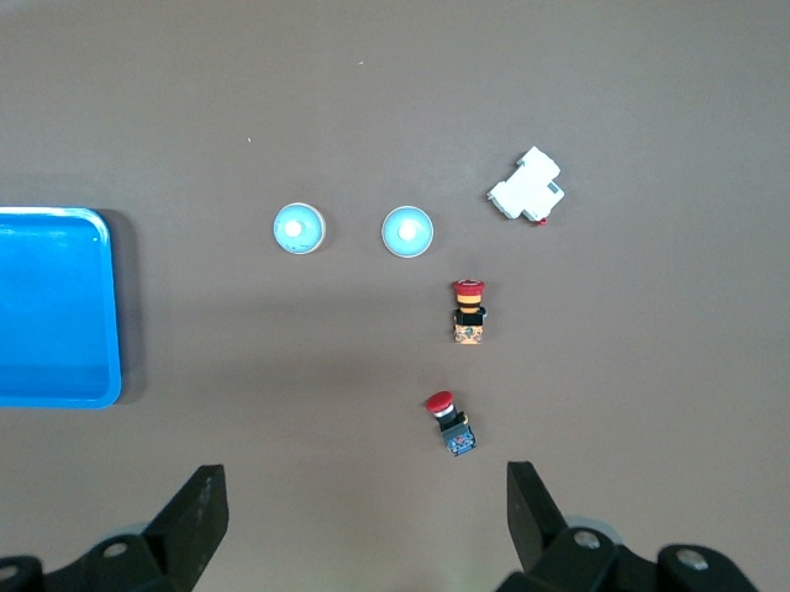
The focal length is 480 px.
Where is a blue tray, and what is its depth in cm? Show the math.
Pixel: (58, 323)
Edges: (60, 209), (60, 406)
Apparent size = 406 - 209 = 197 px
Real size ≈ 25.9 cm
Distance = focal length · real size / apparent size = 480 · 25.9 / 197 = 63.1 cm
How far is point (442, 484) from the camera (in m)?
0.654
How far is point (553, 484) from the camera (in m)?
0.647
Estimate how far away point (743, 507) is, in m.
0.639
